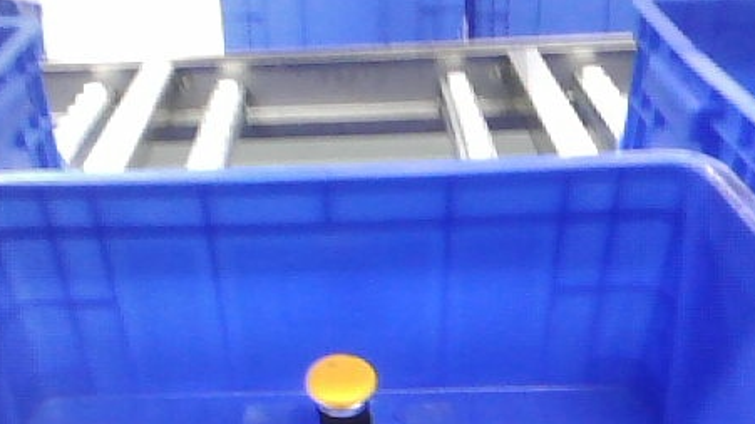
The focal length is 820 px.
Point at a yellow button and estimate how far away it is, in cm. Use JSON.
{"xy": [342, 379], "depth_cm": 44.4}
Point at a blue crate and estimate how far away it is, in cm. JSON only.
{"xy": [389, 0], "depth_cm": 144.4}
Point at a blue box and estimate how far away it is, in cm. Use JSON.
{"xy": [561, 2], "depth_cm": 175.5}
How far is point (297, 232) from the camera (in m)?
0.48
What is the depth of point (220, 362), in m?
0.54
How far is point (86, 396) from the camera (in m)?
0.55
